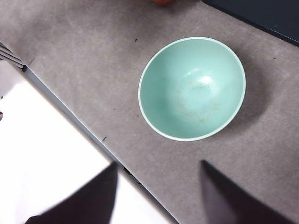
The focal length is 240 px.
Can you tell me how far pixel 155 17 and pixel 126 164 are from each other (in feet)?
0.731

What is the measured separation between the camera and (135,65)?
1.181 feet

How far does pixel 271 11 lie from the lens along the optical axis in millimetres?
295

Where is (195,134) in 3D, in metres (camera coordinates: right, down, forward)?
(0.052, 0.026, 0.271)

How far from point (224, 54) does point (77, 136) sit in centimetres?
23.9

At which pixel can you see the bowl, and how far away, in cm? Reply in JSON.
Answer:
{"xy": [191, 87], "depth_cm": 31.3}

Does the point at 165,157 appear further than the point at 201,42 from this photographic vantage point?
Yes

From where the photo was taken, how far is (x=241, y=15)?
308mm

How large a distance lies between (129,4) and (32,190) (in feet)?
1.082

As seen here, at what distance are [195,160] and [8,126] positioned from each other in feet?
1.087

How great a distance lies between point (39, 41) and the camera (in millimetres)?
452

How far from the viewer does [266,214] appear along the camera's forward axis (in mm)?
73

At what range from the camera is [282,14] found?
11.38 inches

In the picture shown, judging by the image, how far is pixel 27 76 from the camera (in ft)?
1.463

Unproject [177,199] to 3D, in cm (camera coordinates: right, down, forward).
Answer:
(3.4, 10.6, 29.1)

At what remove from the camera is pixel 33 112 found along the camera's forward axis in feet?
1.353

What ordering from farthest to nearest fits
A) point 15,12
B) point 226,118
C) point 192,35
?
point 15,12, point 192,35, point 226,118
